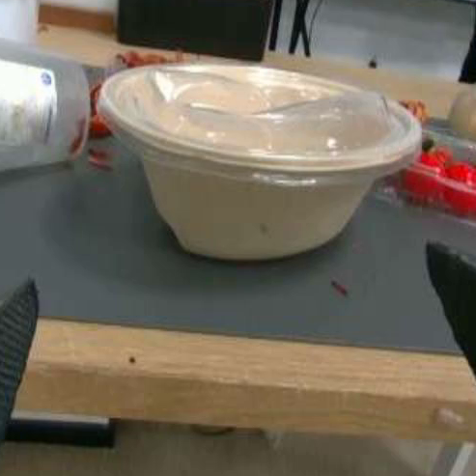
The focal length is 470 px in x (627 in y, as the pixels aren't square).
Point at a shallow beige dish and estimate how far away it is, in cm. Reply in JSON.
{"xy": [268, 188], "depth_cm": 23.9}
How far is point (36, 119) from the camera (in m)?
0.31
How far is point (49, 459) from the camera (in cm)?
110.7
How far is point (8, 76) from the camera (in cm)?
29.2
